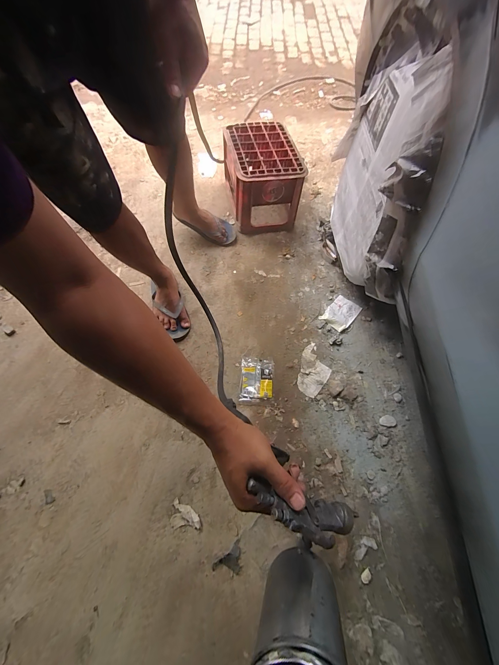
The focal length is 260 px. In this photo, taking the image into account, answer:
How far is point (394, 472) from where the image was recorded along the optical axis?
2.484 feet

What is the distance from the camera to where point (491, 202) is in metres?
0.394

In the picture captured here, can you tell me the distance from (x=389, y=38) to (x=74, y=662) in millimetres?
1784

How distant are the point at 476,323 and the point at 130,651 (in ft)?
3.235

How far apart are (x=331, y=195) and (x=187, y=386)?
1334 mm

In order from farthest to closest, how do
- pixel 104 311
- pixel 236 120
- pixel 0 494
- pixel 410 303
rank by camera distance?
1. pixel 236 120
2. pixel 0 494
3. pixel 410 303
4. pixel 104 311

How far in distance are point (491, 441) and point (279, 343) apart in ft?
2.021

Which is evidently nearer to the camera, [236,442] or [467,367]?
[236,442]

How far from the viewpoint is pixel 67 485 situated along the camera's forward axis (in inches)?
28.54

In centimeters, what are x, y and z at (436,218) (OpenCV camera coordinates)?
(36.1, -22.1, 49.7)

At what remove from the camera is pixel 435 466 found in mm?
518

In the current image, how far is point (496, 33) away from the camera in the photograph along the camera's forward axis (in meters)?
0.387

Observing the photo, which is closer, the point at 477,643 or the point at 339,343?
the point at 477,643

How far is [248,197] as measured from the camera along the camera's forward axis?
1010 millimetres

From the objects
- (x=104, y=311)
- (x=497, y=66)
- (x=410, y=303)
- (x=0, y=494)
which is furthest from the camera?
(x=0, y=494)

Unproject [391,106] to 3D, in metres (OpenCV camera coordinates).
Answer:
(0.391, -0.623, 0.711)

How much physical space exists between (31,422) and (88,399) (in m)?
0.165

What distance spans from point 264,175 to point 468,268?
30.70 inches

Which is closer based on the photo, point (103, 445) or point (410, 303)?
point (410, 303)

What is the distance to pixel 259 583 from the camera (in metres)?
0.635

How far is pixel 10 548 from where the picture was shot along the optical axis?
26.03 inches

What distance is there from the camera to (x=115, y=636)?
594 millimetres

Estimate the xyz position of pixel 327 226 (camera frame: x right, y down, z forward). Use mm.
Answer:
(351, -479, 1158)
